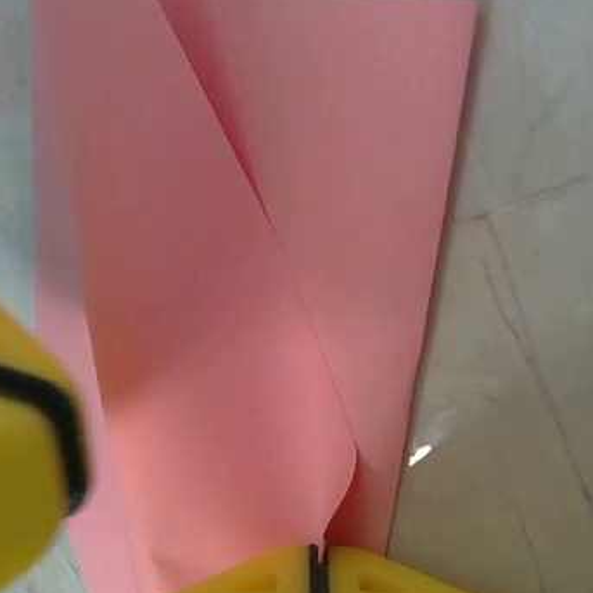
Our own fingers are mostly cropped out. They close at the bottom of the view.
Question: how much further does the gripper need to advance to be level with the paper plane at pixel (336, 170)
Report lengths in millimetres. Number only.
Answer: 13

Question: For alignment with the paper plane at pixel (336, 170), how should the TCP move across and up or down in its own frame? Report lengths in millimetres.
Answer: 2 to the right; 53 up

